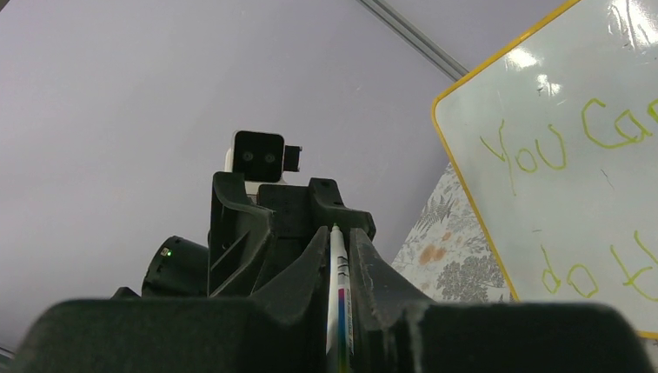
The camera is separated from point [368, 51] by 35.4 inches.
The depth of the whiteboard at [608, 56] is 10.1 inches.
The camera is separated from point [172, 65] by 31.2 inches.
